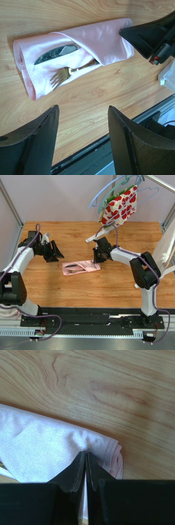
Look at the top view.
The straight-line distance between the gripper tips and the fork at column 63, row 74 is 0.140 m.
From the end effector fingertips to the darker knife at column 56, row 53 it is 0.124 m.
